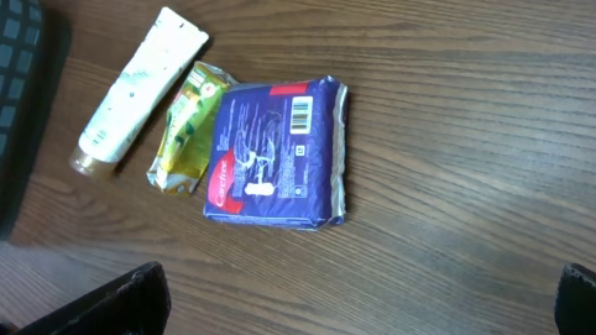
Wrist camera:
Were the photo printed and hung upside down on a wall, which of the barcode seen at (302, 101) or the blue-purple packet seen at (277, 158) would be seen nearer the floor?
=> the barcode
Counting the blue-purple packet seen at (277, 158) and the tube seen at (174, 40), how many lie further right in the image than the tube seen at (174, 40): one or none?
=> one
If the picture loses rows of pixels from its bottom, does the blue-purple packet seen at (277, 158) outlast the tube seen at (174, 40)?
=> no
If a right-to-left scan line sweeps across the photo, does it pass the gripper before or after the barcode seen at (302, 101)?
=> before
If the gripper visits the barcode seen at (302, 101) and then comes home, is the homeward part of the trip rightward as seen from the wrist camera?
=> yes
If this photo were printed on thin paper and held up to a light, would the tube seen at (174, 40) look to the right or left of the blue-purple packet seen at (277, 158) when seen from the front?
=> left
